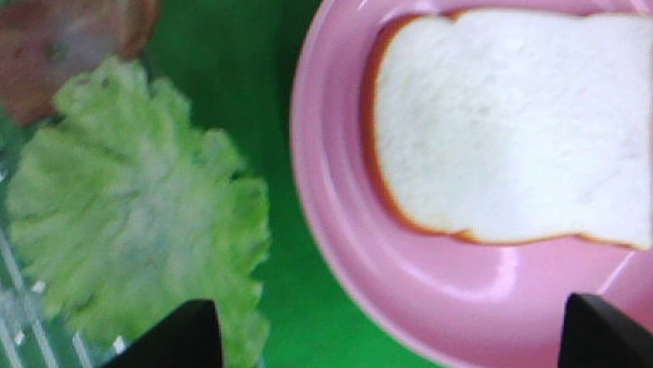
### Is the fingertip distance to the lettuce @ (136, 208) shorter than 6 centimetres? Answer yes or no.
No

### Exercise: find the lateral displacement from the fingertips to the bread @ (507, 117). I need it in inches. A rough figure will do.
right 2

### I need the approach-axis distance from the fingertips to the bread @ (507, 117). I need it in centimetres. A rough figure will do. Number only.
14

